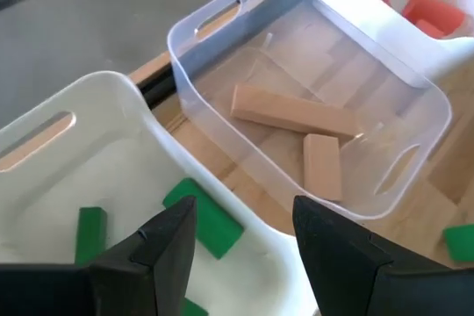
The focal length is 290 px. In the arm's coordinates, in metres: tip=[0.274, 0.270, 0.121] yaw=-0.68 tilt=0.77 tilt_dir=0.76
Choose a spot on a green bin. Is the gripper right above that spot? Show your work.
Green bin: pixel (47, 176)
Spot straight below the gripper: (220, 247)
Gap right in the image ≈ -0.135 m
Gap up in the image ≈ 0.051 m
Image right, in the arm's axes = (cos(yaw), sin(yaw)) = (cos(-0.68), sin(-0.68)) = (0.778, -0.629)
Image up, in the arm's axes = (-sin(yaw), cos(yaw)) = (0.629, 0.778)
Move = gap right · image right + gap up · image up = -0.135 · (0.778, -0.629) + 0.051 · (0.629, 0.778) = (-0.073, 0.125) m
Goal = tip + move = (0.274, 0.270) + (-0.073, 0.125) = (0.201, 0.395) m
Length of the move = √((-0.073)² + 0.125²) = 0.145 m
Lined up (within 0.02 m)? 0.145 ≥ 0.02, so no
